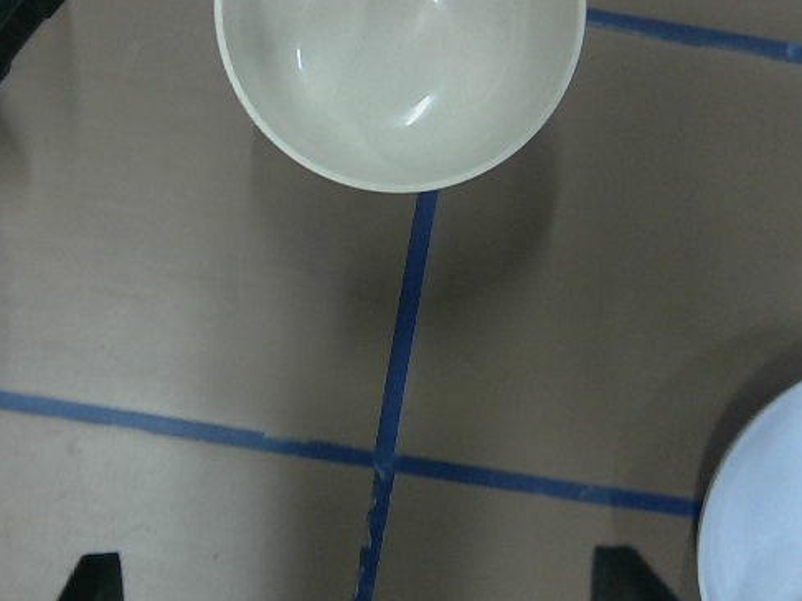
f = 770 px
To bring the tool in line with the plate seen at (756, 552), nudge it right.
Counting only the direction the gripper points, the plate seen at (756, 552) is ahead of the jaw tips by 226 mm.
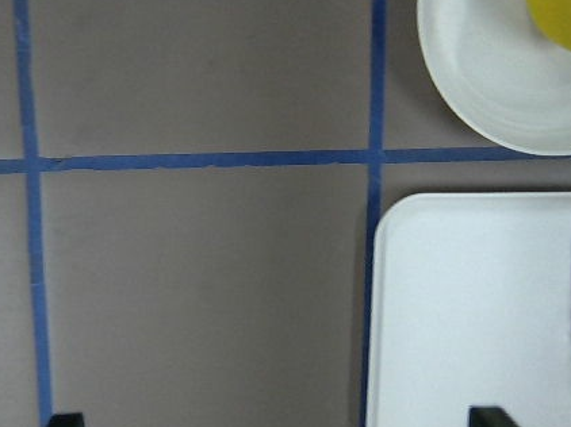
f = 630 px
To bring the tool in line with the plate seen at (537, 96), nudge it right.
Counting only the direction the gripper points, the plate seen at (537, 96) is ahead of the jaw tips by 295 mm.
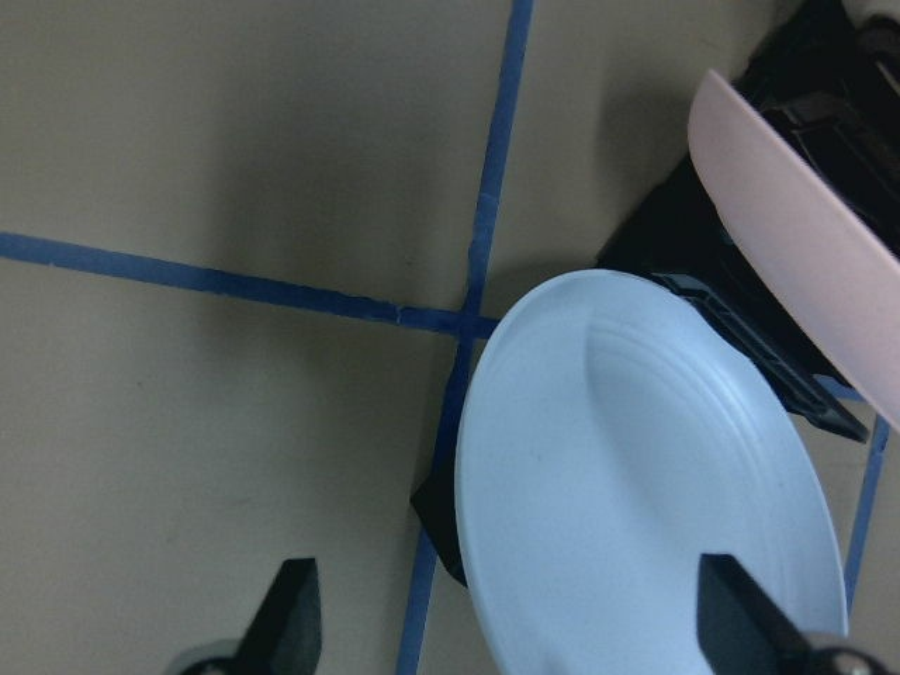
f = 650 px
To bring the tool in line with the plate seen at (629, 449), nudge it right.
Counting only the direction the gripper points, the plate seen at (629, 449) is ahead of the jaw tips by 121 mm.
